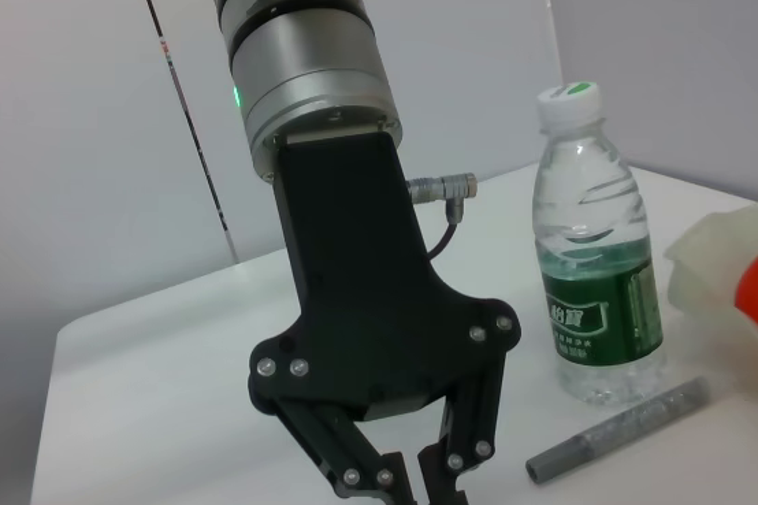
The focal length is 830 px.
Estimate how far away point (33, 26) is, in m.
0.772
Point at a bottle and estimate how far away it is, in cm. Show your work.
Pixel: (587, 208)
Edge pixels: (570, 85), (615, 402)
Size in the image = √((615 - 570)² + (402 - 85)²) = 320 px
Physical size ≈ 17.7 cm
Distance from the camera = focal length · physical size / size in the image = 830 · 17.7 / 320 = 45.9 cm
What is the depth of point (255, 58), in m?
0.321
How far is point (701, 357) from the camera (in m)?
0.493
